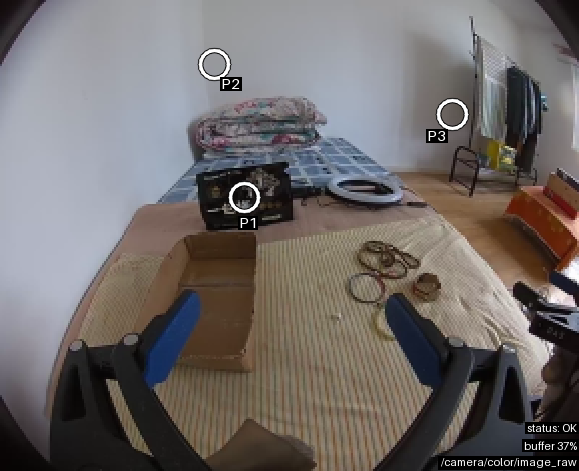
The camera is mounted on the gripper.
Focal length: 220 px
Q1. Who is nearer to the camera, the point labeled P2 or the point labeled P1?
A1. The point labeled P1 is the nearer one.

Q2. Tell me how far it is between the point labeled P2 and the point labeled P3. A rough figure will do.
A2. Roughly 2178 mm.

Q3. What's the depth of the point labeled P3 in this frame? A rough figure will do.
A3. 1538 mm from the camera.

